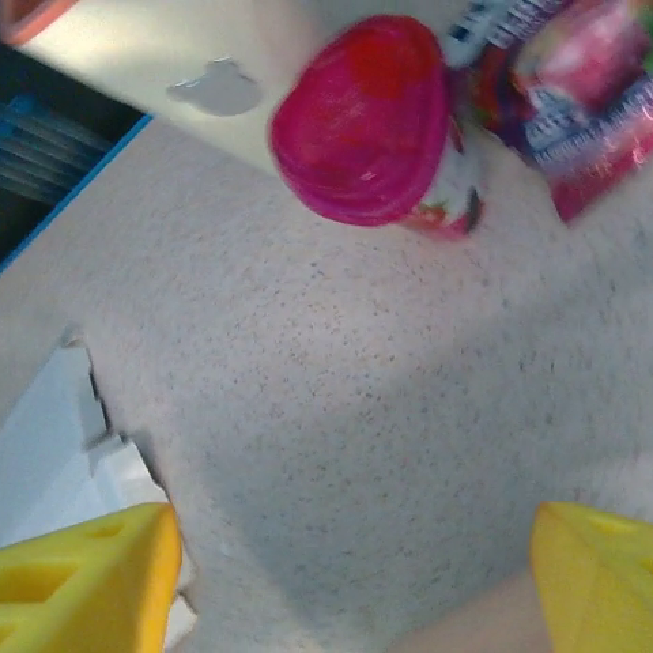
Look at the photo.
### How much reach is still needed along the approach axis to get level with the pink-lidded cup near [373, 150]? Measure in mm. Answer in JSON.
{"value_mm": 180}

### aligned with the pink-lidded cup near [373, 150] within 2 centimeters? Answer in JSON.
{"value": false}

